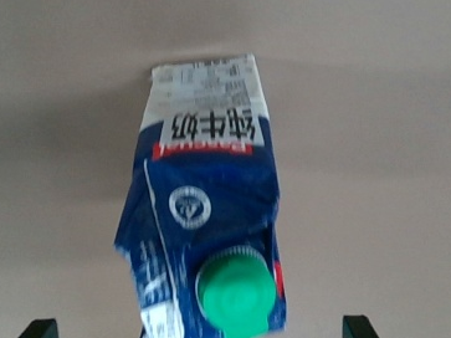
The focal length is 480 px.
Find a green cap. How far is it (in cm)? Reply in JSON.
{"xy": [235, 296], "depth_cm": 18.5}
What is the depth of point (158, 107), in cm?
27.5
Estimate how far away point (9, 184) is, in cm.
39.1
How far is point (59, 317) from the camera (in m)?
0.458
